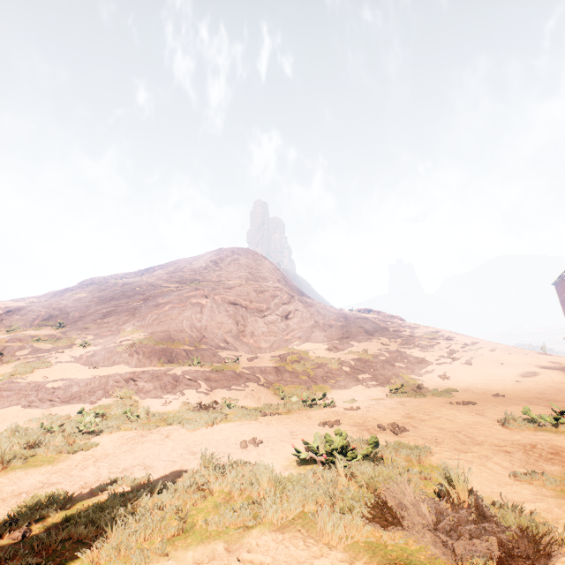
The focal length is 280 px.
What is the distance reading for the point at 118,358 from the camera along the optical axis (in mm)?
15898

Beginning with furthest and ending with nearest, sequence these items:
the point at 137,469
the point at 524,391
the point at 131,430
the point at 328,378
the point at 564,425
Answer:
1. the point at 328,378
2. the point at 524,391
3. the point at 131,430
4. the point at 564,425
5. the point at 137,469

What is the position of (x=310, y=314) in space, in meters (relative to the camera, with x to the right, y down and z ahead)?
(2.62, 3.03, 26.59)

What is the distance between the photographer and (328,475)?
3949 mm

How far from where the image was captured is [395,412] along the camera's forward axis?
9.34 metres

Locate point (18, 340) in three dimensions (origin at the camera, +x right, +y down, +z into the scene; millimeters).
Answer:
(-17811, 3908, 19094)

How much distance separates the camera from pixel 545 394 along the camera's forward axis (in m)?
11.6

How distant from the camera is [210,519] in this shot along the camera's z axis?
111 inches

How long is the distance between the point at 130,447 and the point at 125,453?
531mm

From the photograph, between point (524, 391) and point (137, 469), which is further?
point (524, 391)

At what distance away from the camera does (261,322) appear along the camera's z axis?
2489 centimetres

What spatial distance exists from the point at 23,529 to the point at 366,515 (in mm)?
3551

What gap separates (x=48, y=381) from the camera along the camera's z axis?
12.7 metres

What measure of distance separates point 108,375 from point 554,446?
1562 cm

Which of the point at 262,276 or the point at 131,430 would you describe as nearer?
the point at 131,430

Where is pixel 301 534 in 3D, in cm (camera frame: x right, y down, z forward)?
(18, 235, 263)

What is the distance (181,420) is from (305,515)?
7.15 metres

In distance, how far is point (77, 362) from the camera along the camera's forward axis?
15664 millimetres

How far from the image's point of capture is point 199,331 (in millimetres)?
20844

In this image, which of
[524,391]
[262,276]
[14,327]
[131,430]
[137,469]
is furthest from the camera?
[262,276]

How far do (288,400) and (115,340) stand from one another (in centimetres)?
1300

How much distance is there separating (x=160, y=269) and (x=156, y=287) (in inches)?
455

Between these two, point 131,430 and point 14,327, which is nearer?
point 131,430
